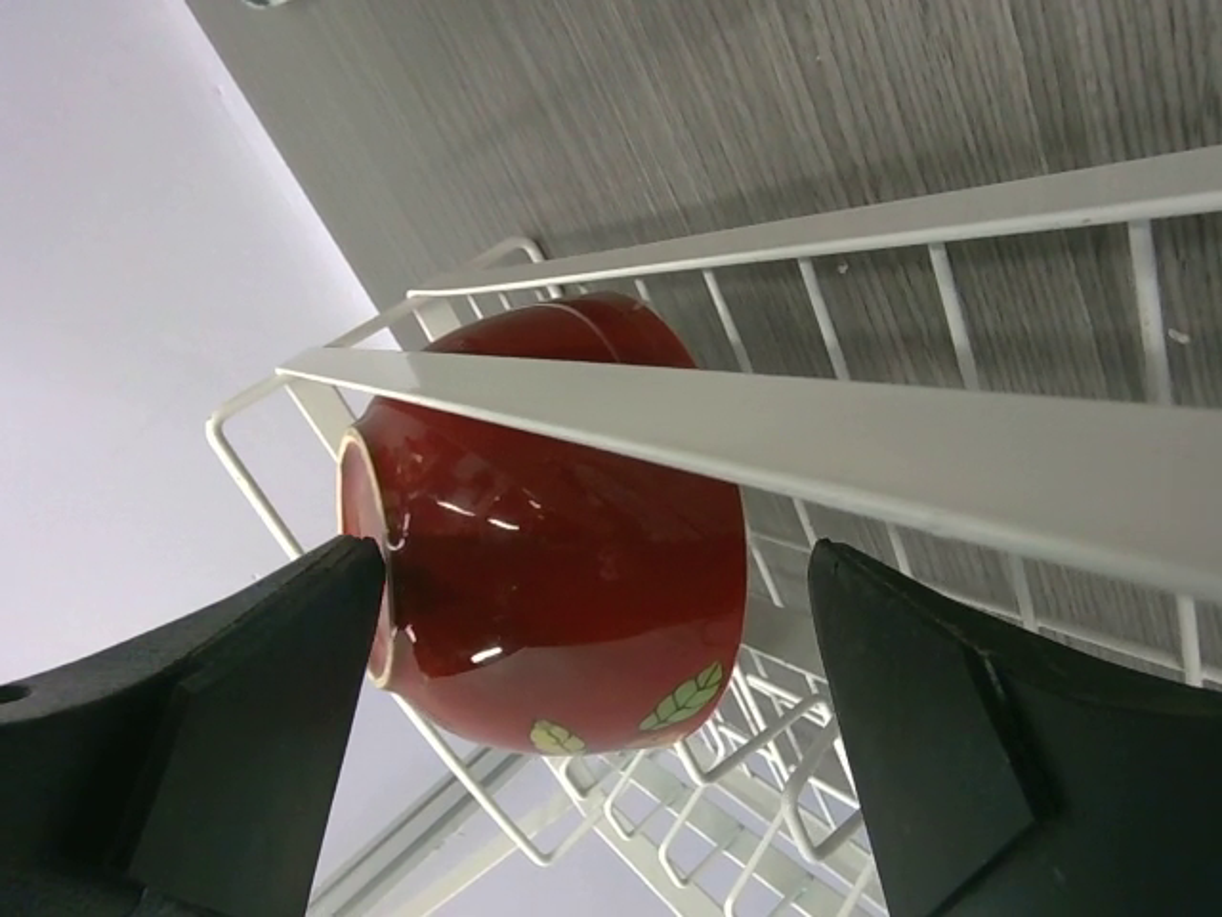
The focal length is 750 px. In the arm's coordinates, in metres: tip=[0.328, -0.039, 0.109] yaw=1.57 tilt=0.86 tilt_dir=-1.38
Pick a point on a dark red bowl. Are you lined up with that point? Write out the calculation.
Dark red bowl: pixel (566, 581)
Where the gripper would land if lowered straight down: (596, 554)
Offset right in the picture ≈ 0.003 m
Offset up in the picture ≈ 0.008 m (measured parallel to the ground, though from here the point appears below the landing spot)
Picture right, in the arm's axes = (cos(yaw), sin(yaw)) = (cos(1.57), sin(1.57)) = (0.001, 1.000)
Picture up, in the arm's axes = (-sin(yaw), cos(yaw)) = (-1.000, 0.001)
Move = offset right × picture right + offset up × picture up = 0.003 × (0.001, 1.000) + 0.008 × (-1.000, 0.001) = (-0.008, 0.003) m
Target = tip + move = (0.328, -0.039) + (-0.008, 0.003) = (0.320, -0.036) m
Distance to move = √((-0.008)² + 0.003²) = 0.009 m
Lined up (within 0.02 m)? 0.009 < 0.02, so yes
